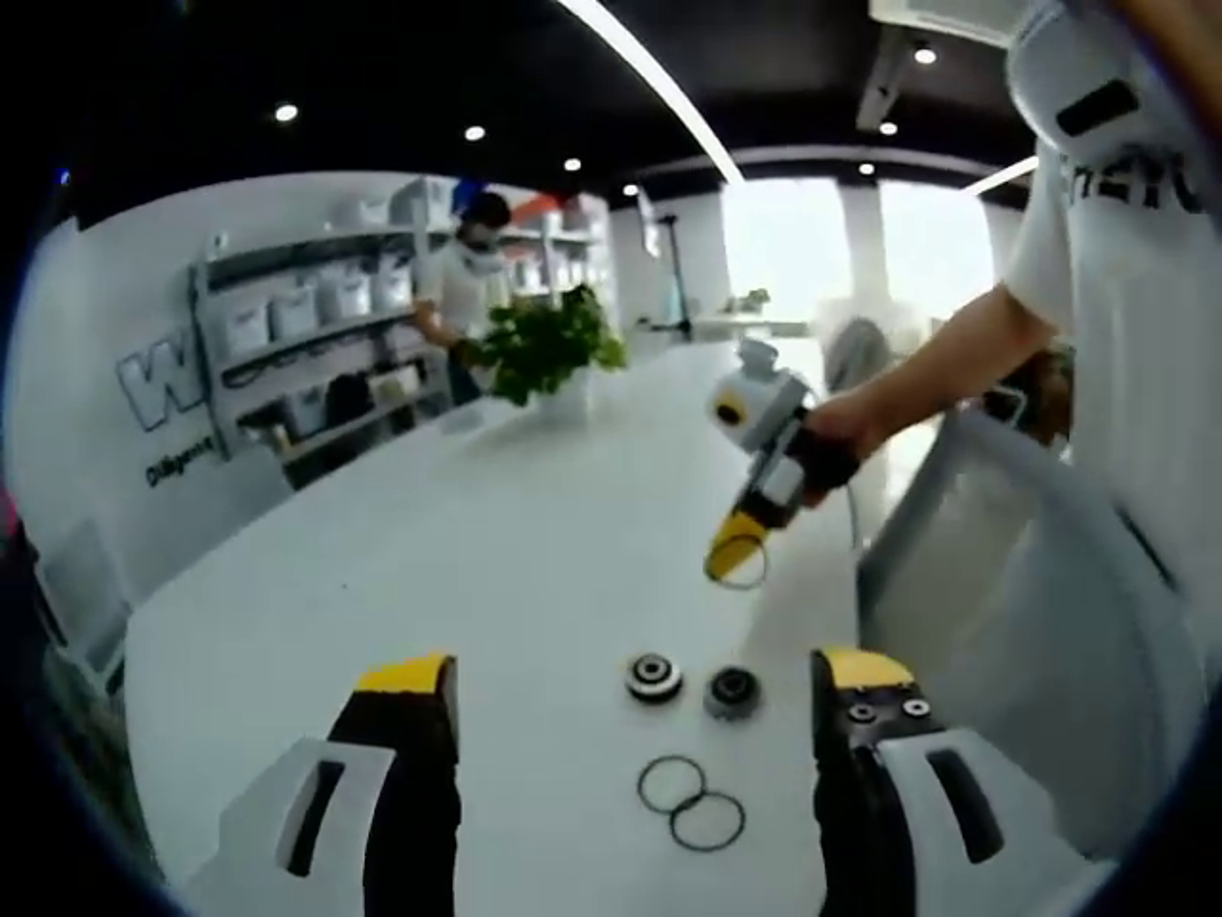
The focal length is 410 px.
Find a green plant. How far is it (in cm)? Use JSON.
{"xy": [537, 342], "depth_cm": 83.9}
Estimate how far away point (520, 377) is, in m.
0.878
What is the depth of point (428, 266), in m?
1.402
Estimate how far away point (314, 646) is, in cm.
33.4
